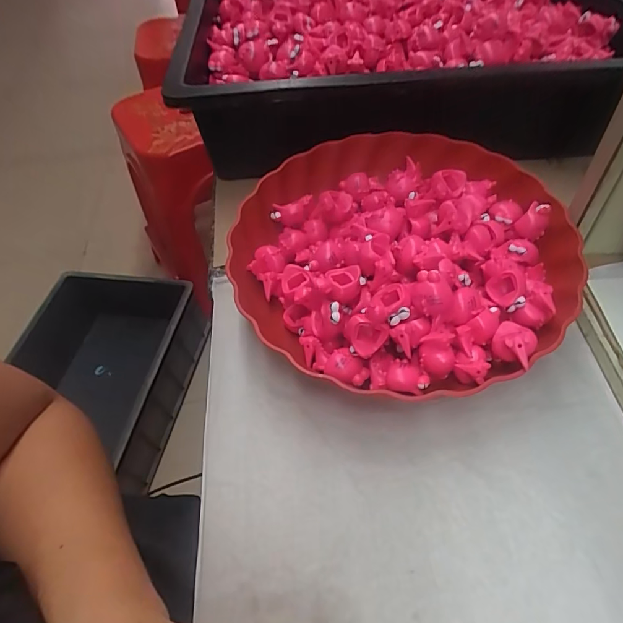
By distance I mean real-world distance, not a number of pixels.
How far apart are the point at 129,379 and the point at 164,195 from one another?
0.489m

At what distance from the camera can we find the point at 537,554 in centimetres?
22.2

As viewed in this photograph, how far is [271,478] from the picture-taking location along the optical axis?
0.847ft

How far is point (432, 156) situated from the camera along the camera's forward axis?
392 mm

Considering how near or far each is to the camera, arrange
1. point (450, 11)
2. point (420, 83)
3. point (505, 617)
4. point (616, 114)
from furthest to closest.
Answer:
point (450, 11) > point (420, 83) > point (616, 114) > point (505, 617)

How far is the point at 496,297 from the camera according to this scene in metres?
0.285

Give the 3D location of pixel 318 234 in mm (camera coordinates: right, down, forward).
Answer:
(7, -61, 360)

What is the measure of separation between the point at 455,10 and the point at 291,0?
19.1 centimetres

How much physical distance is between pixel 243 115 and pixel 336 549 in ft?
1.134

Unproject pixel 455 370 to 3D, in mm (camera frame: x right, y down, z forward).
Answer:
(91, 38, 268)

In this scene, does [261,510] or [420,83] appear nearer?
[261,510]

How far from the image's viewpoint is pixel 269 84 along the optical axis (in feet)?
1.223

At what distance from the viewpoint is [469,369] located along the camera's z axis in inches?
10.39

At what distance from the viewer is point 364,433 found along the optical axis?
0.275 m

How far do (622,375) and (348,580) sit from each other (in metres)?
0.216

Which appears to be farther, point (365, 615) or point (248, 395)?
point (248, 395)

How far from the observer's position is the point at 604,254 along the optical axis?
0.318 m

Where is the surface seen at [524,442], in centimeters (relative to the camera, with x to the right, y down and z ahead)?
(13.5, 8.3, 26.3)

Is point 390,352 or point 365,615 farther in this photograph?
point 390,352

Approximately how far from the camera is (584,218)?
0.298 m

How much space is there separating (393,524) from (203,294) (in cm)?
131.2

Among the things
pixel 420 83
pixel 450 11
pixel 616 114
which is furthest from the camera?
pixel 450 11

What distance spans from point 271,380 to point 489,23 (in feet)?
1.190
